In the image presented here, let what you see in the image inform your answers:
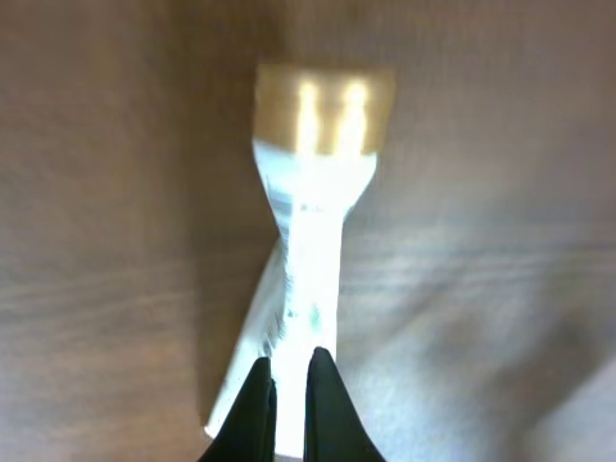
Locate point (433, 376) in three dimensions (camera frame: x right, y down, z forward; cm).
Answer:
(8.1, 9.5, 27.5)

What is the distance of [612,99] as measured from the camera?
9.37 inches

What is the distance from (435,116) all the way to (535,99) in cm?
5.8

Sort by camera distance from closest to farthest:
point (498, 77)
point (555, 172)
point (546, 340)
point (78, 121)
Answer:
point (78, 121) → point (498, 77) → point (555, 172) → point (546, 340)

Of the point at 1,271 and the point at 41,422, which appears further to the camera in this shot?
the point at 41,422

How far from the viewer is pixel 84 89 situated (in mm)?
164

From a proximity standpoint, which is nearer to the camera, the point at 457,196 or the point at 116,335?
the point at 116,335

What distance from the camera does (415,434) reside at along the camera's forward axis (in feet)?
0.952

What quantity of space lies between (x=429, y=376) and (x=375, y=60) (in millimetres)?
196

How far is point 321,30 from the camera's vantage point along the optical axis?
0.600ft

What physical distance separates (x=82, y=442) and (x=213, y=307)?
0.352 feet

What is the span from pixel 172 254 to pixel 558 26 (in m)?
0.223

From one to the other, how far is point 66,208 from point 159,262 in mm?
48

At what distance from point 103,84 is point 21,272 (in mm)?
94

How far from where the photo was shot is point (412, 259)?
0.781ft

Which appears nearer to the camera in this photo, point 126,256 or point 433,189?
point 126,256

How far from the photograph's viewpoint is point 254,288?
0.216m

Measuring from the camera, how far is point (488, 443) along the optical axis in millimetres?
315

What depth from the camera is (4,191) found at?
168mm

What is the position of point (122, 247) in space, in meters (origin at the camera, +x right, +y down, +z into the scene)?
(-0.087, 0.008, 0.190)

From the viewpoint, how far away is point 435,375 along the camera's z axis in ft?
0.901

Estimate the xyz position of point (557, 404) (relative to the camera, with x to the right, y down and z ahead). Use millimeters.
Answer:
(186, 130, 321)

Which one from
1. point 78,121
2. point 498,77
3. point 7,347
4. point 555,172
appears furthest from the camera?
point 555,172
